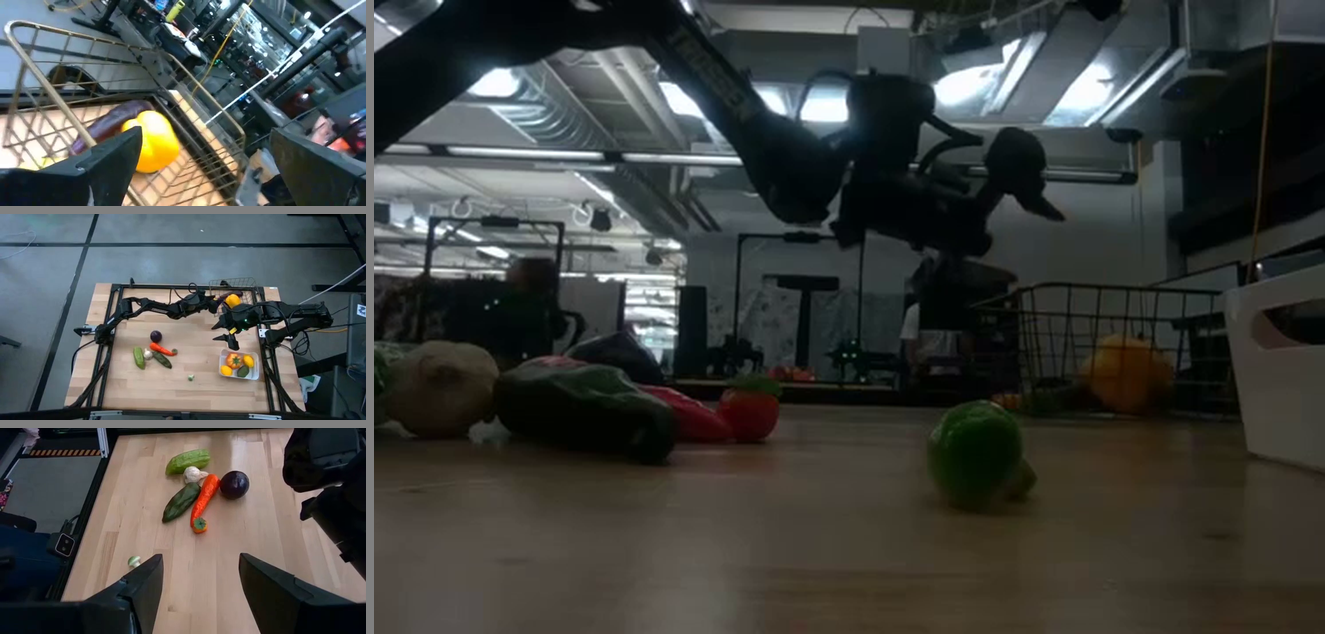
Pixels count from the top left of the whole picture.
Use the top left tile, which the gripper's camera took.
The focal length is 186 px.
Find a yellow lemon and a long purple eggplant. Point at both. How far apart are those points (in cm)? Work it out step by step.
Yellow lemon: at (154, 140), depth ≈ 22.8 cm
Long purple eggplant: at (114, 124), depth ≈ 24.9 cm
Difference across the image ≈ 6.0 cm
Depth difference = 24.9 − 22.8 = 2.1 cm
Distance = √(difference across the image² + depth difference²) = √(6.0² + 2.1²) = 6.4 cm
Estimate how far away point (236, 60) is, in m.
3.139
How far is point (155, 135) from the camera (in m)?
0.230
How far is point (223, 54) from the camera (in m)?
3.190
